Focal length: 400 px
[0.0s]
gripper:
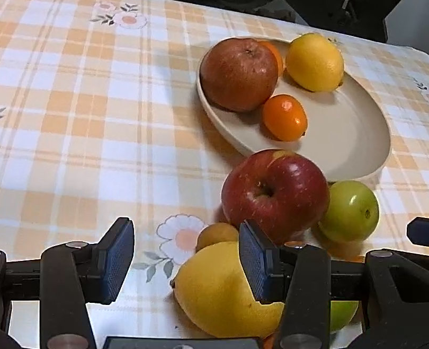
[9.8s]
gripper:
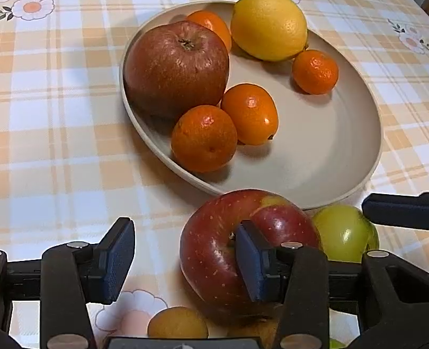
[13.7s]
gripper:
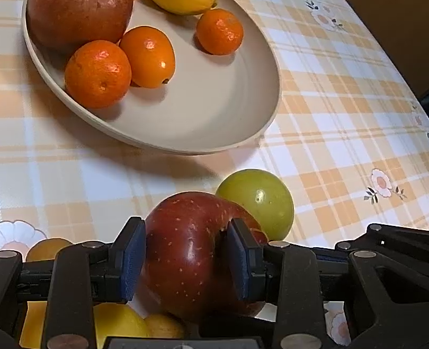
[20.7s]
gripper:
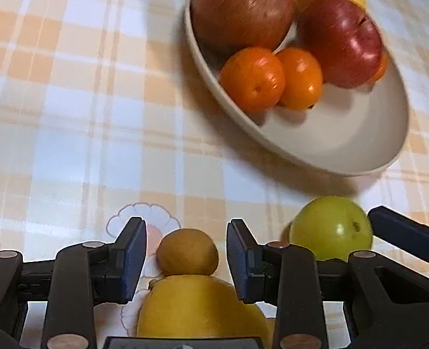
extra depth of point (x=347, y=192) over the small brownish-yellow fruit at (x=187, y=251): 9 cm.
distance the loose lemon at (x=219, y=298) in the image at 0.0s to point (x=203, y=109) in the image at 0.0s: 20 cm.
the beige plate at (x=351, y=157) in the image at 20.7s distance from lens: 27 cm.
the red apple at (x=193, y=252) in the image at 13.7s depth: 15 cm.
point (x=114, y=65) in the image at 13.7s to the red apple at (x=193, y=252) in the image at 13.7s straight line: 12 cm.
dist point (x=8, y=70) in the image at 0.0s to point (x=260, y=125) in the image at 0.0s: 23 cm.
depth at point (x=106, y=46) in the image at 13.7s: 21 cm.
